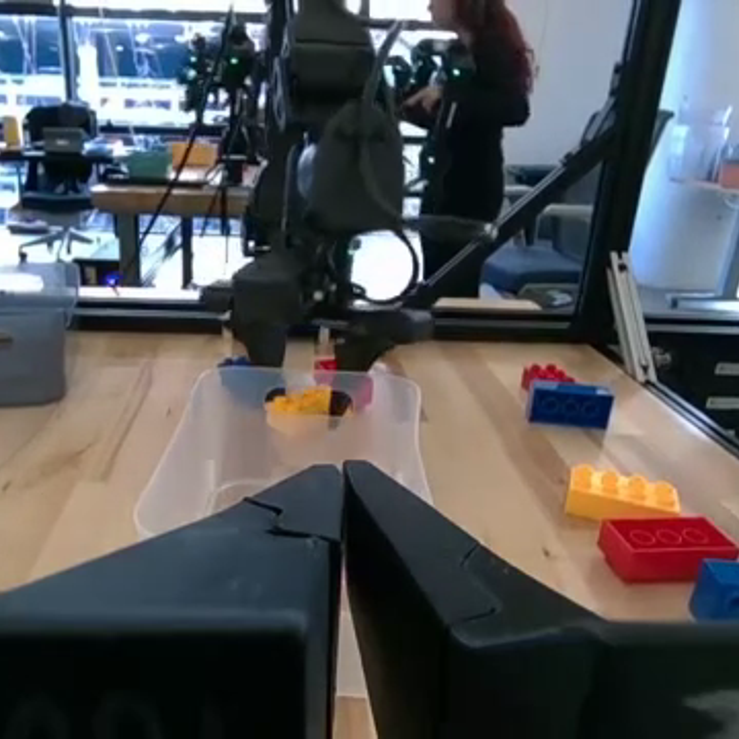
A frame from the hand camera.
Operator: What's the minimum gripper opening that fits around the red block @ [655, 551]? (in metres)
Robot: It measures about 0.037 m.
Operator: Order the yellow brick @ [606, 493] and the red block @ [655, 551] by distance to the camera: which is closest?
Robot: That would be the red block.
